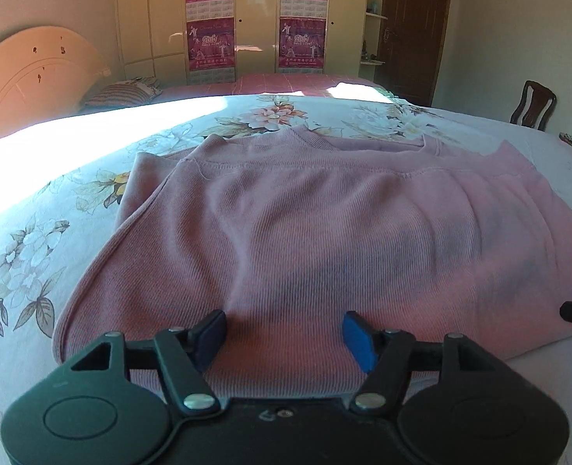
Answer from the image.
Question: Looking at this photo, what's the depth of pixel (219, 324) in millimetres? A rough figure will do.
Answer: Approximately 134 millimetres.

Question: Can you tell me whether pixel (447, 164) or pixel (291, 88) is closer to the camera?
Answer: Should be pixel (447, 164).

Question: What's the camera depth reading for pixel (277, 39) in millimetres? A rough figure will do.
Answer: Its depth is about 2026 millimetres.

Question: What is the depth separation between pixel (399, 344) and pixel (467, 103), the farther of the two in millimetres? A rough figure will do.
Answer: Something like 2410 millimetres.

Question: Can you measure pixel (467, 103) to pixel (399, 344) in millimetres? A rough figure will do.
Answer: Roughly 3431 millimetres.

